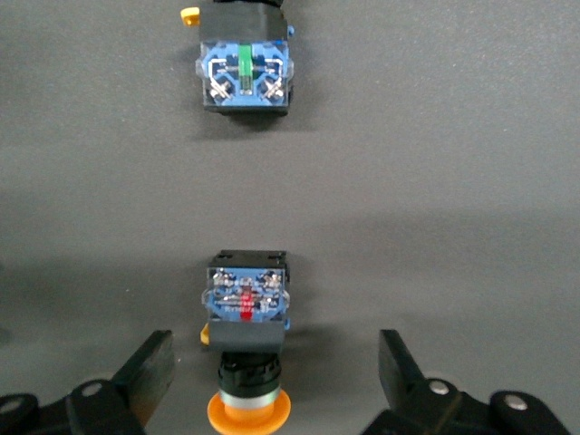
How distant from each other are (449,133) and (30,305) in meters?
0.23

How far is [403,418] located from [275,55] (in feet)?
0.41

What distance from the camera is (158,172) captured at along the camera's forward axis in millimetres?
166

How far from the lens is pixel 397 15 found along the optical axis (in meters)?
0.15

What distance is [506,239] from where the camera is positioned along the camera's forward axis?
17.3cm

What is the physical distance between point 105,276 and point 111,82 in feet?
0.31

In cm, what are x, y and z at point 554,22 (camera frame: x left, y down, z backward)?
(-11.6, -8.8, -15.5)

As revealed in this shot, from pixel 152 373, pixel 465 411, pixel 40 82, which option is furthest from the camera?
pixel 40 82

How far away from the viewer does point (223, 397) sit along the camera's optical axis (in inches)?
6.24

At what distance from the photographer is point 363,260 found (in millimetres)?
175

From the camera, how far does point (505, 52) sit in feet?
0.52

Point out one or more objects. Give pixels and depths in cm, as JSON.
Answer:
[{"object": "yellow-capped button", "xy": [247, 349], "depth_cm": 15.3}]

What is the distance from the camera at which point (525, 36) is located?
6.15 inches

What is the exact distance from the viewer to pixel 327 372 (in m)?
0.19

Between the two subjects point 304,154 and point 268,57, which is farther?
point 304,154

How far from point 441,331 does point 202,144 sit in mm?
153

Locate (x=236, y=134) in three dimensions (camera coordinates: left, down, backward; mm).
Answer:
(26, -39, -164)
